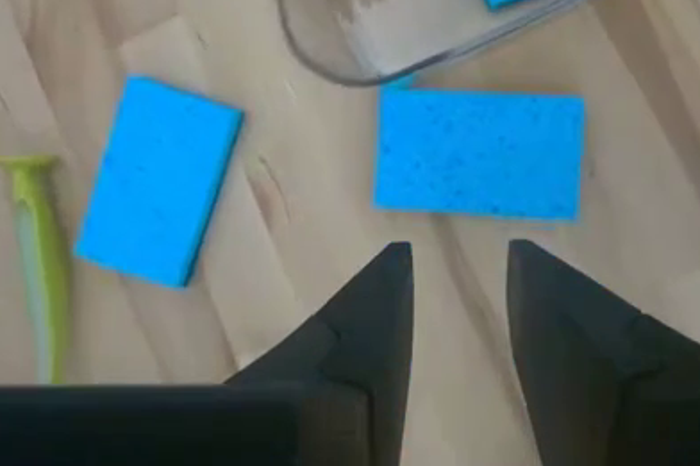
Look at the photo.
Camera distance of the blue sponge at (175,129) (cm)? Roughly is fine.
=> 31cm.
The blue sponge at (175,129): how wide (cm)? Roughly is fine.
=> 6cm.
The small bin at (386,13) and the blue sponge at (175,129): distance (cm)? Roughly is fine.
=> 13cm.
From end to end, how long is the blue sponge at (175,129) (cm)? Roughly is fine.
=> 10cm.
